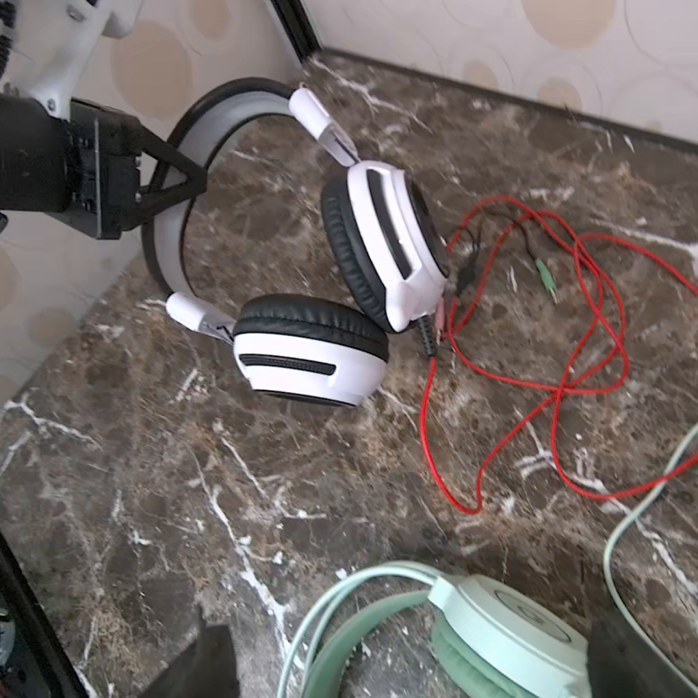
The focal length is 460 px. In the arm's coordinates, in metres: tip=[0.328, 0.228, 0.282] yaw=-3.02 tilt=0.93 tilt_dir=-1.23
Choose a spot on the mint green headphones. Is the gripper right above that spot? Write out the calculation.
Mint green headphones: pixel (509, 651)
Spot straight below the gripper: (501, 618)
Error right in the image ≈ 0.003 m
Error up in the image ≈ -0.015 m
Image right, in the arm's axes = (cos(yaw), sin(yaw)) = (cos(-3.02), sin(-3.02)) = (-0.993, -0.121)
Image up, in the arm's axes = (-sin(yaw), cos(yaw)) = (0.121, -0.993)
Move = error right × image right + error up × image up = 0.003 × (-0.993, -0.121) + (-0.015) × (0.121, -0.993) = (-0.005, 0.015) m
Target = tip + move = (0.328, 0.228) + (-0.005, 0.015) = (0.323, 0.243) m
Length of the move = √((-0.005)² + 0.015²) = 0.016 m
Lined up (within 0.02 m)? 0.016 < 0.02, so yes
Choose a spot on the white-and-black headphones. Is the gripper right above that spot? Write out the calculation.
White-and-black headphones: pixel (308, 346)
Spot straight below the gripper: (501, 618)
Error right in the image ≈ -0.085 m
Error up in the image ≈ 0.127 m
Image right, in the arm's axes = (cos(yaw), sin(yaw)) = (cos(-3.02), sin(-3.02)) = (-0.993, -0.121)
Image up, in the arm's axes = (-sin(yaw), cos(yaw)) = (0.121, -0.993)
Move = error right × image right + error up × image up = -0.085 × (-0.993, -0.121) + 0.127 × (0.121, -0.993) = (0.100, -0.116) m
Target = tip + move = (0.328, 0.228) + (0.100, -0.116) = (0.428, 0.112) m
Length of the move = √(0.100² + (-0.116)²) = 0.153 m
Lined up (within 0.02 m)? 0.153 ≥ 0.02, so no
